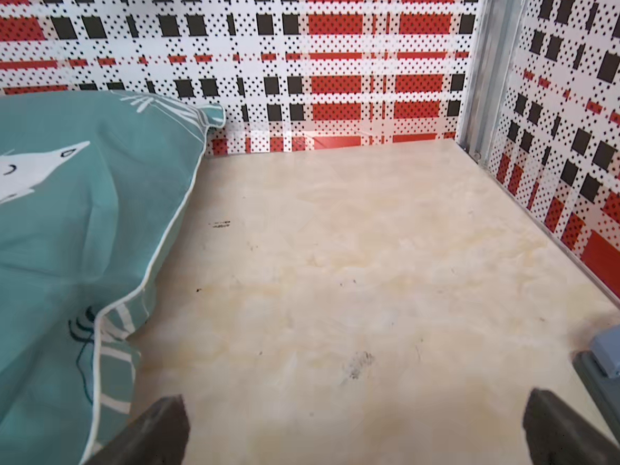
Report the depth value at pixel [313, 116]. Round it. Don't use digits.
Forty-nine centimetres
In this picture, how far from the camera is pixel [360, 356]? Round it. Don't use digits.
Twenty-three centimetres
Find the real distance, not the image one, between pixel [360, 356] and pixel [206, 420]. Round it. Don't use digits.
Ten centimetres
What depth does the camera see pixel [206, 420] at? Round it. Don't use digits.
Twenty-one centimetres
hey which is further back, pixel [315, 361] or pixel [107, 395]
Pixel [315, 361]
